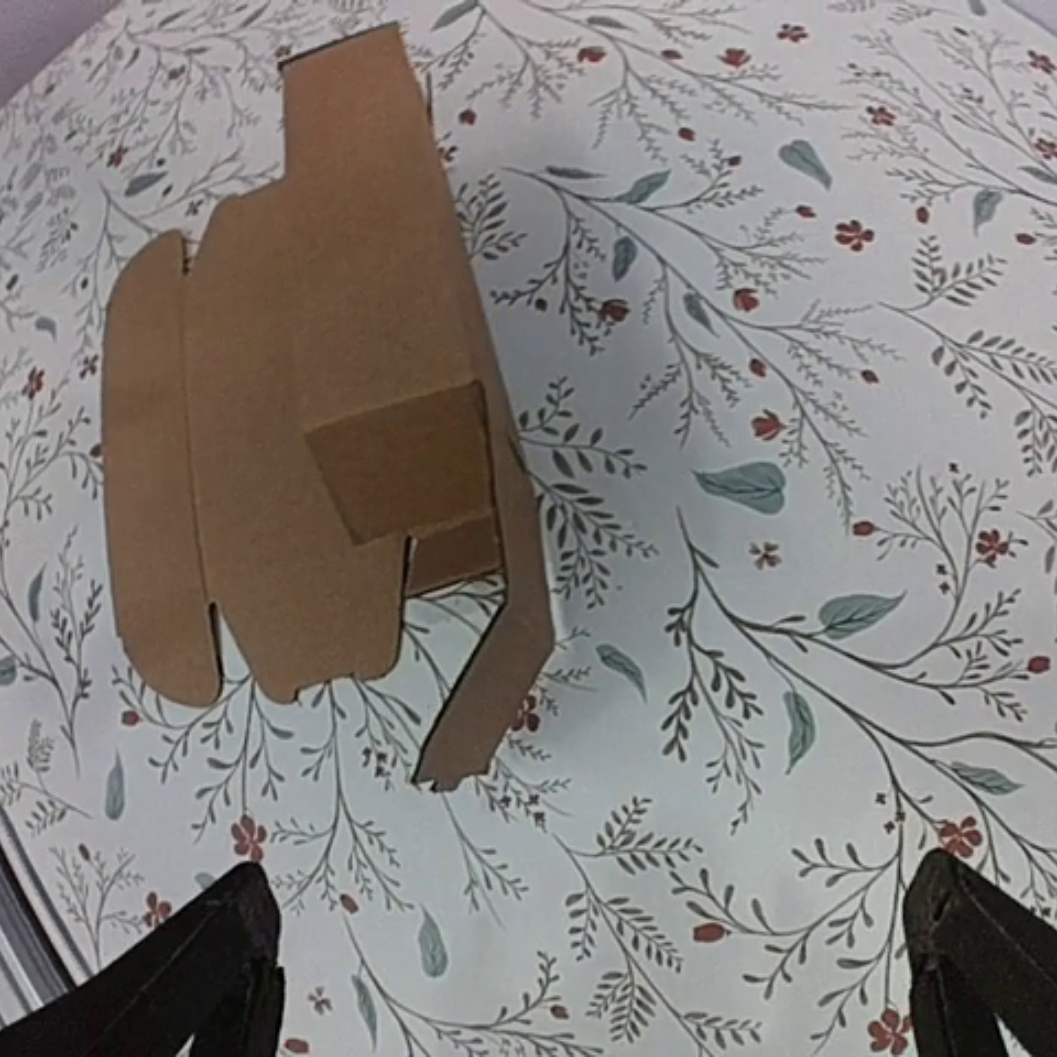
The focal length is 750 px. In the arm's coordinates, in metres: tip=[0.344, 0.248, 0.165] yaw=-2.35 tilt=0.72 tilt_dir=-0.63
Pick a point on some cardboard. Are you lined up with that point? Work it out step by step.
Cardboard: at (307, 353)
Where the gripper would land if lowered vertically: (650, 805)
Error right in the picture ≈ -0.083 m
Error up in the picture ≈ 0.125 m
Picture right, in the arm's axes = (cos(yaw), sin(yaw)) = (cos(-2.35), sin(-2.35)) = (-0.703, -0.711)
Picture up, in the arm's axes = (-sin(yaw), cos(yaw)) = (0.711, -0.703)
Move = error right × picture right + error up × picture up = -0.083 × (-0.703, -0.711) + 0.125 × (0.711, -0.703) = (0.147, -0.029) m
Goal = tip + move = (0.344, 0.248) + (0.147, -0.029) = (0.491, 0.219) m
Length of the move = √(0.147² + (-0.029)²) = 0.150 m
Lined up (within 0.02 m)? 0.150 ≥ 0.02, so no
